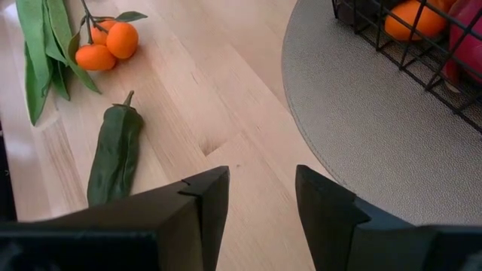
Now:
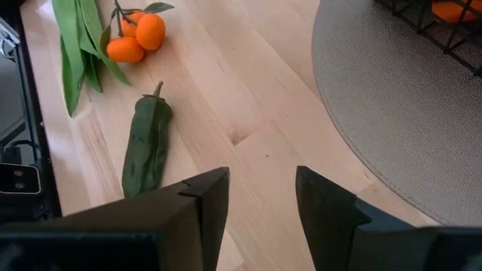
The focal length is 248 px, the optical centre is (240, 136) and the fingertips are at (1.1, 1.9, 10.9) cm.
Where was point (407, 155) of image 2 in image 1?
[369, 164]
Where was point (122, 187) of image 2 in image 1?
[87, 198]
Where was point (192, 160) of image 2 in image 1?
[163, 171]
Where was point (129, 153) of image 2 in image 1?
[96, 163]
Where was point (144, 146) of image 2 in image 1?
[113, 156]
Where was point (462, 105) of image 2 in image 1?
[416, 117]
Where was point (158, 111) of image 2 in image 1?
[128, 120]
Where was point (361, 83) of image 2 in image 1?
[326, 96]
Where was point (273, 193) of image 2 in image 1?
[243, 203]
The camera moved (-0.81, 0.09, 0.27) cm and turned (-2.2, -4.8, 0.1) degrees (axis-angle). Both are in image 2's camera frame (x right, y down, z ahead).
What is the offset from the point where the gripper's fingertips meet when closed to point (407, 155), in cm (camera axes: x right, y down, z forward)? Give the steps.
Match in image 1: (369, 164)
Lens distortion: small, but the point shifts too little to triangulate reliably
Estimated depth ≈ 20.2 cm
Right of the camera ≈ 13.8 cm
Down from the camera ≈ 1.6 cm
From the fingertips = (right, down, depth) − fingertips = (13.8, 1.6, 20.2) − (1.1, 1.9, 10.9) = (12.7, -0.3, 9.3) cm
Between the fingers? no
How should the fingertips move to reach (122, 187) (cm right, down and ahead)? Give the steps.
Match in image 1: (87, 198)
Lens distortion: small
Without the rotation = (87, 198) rotated by (2.2, 4.8, -0.1) degrees = (116, 186)
Parallax in x = 116 − 122 = -6 px, too small to triangulate
Estimated depth ≈ 26.4 cm
Right of the camera = (x − centre x) × depth / focal length = (122 − 240) × 26.4 / 248 = -12.6 cm
Down from the camera = (y − centre y) × depth / focal length = (187 − 136) × 26.4 / 248 = 5.4 cm
From the fingertips = (right, down, depth) − fingertips = (-12.6, 5.4, 26.4) − (1.1, 1.9, 10.9) = (-13.7, 3.5, 15.5) cm
Between the fingers? no
